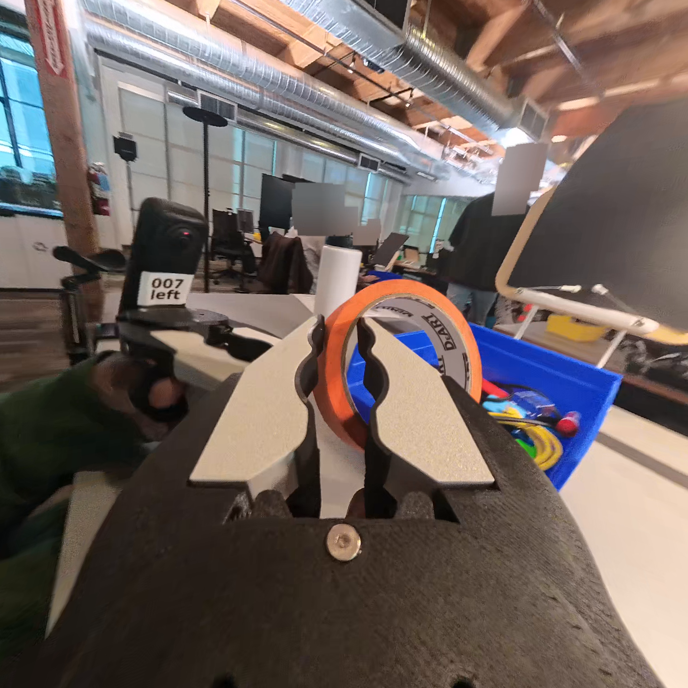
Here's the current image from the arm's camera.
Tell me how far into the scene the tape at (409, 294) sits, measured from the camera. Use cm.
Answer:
Estimated at 15.5 centimeters.
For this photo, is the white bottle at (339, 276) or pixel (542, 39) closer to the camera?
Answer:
It's the white bottle at (339, 276).
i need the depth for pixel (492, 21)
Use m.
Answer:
Roughly 3.115 meters from the viewpoint.
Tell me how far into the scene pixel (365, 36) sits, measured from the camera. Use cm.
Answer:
Its depth is about 236.2 centimeters.
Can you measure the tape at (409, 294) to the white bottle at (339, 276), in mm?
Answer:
About 359 millimeters.
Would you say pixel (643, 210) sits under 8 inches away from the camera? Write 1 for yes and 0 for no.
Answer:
0
